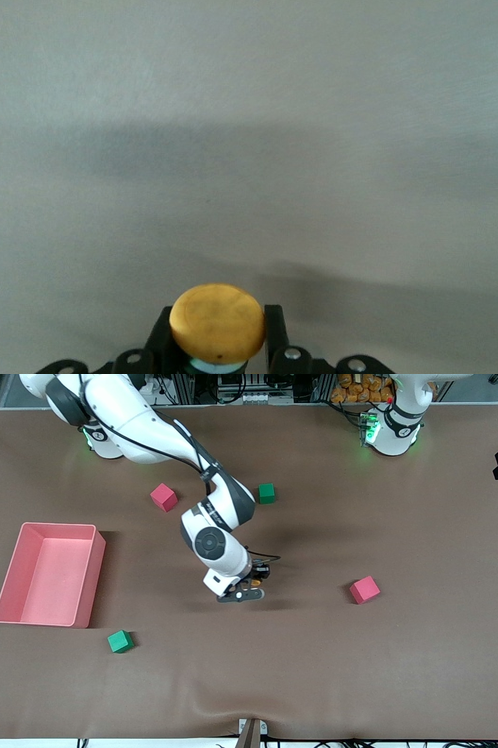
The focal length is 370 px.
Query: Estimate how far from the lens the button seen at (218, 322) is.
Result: About 13.6 centimeters.
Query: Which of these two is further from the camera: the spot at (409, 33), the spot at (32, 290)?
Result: The spot at (32, 290).
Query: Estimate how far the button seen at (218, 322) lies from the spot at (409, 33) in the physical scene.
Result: About 15.0 centimeters.
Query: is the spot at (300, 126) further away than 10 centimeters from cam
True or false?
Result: True.
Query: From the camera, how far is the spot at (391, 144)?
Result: About 17.5 centimeters.
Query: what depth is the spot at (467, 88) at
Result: About 16.4 centimeters.
